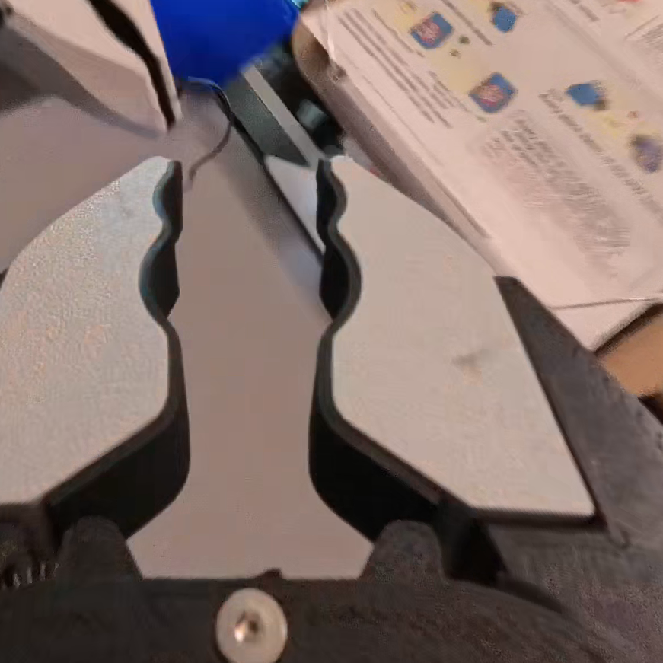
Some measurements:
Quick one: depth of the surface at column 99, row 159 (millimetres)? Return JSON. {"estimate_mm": 310}
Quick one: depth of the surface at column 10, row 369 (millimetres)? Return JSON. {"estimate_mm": 75}
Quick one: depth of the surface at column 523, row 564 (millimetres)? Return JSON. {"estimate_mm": 67}
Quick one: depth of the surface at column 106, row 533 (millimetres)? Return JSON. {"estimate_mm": 63}
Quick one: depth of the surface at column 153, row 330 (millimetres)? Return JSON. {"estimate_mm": 82}
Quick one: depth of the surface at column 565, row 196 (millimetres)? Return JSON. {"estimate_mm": 397}
